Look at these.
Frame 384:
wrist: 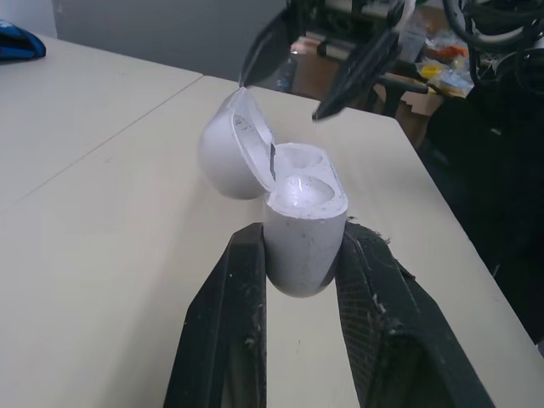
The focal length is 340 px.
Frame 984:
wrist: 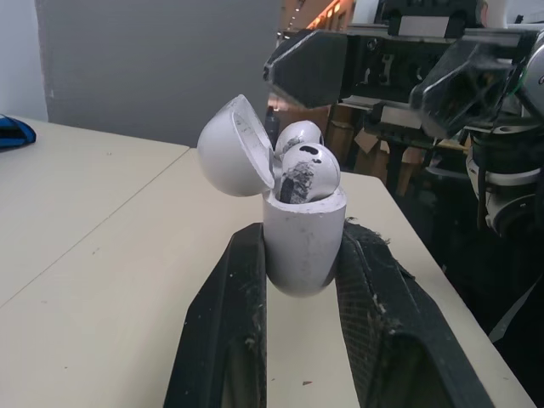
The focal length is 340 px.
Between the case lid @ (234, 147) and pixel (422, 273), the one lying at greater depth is pixel (422, 273).
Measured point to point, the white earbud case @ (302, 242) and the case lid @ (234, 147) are 1.0 inches apart.
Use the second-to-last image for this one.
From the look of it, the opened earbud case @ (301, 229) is 2.9 inches from the camera.
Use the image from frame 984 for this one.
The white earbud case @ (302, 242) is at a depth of 3.0 inches.
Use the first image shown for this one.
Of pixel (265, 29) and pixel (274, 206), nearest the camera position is pixel (274, 206).
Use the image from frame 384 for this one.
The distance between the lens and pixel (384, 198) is 14.4 inches.
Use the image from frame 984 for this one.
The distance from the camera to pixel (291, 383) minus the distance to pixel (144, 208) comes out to -7.3 inches.
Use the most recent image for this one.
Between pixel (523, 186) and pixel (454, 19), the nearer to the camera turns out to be pixel (454, 19).
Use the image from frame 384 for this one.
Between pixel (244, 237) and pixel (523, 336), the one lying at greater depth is pixel (523, 336).
